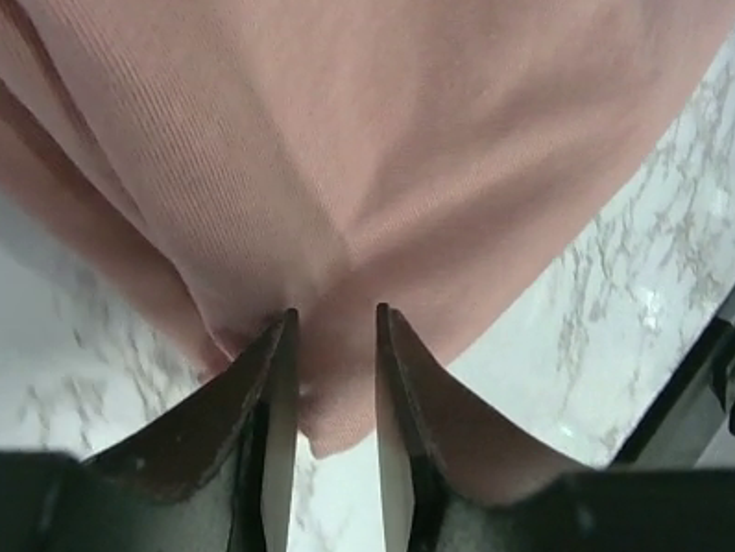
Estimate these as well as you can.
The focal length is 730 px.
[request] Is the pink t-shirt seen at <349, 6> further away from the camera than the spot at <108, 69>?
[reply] yes
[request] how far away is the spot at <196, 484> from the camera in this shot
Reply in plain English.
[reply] The z-distance from the camera to the spot at <196, 484> is 2.5 inches.
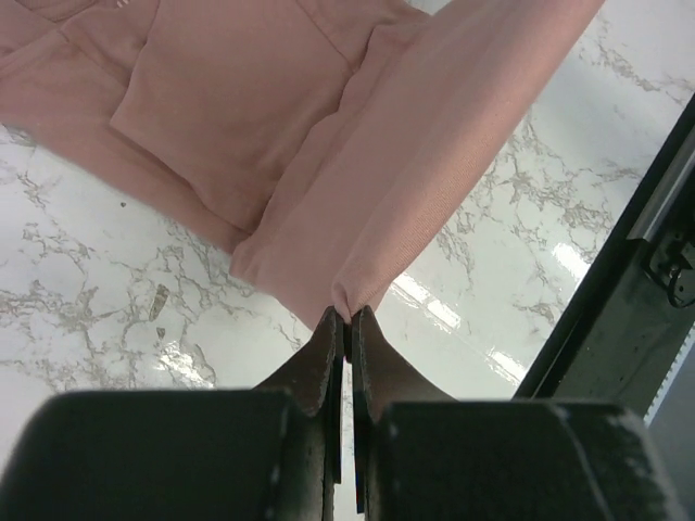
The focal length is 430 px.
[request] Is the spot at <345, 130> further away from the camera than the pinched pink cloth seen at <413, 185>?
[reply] yes
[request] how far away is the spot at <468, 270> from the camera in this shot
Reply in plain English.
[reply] The z-distance from the camera to the spot at <468, 270> is 14.8 inches.
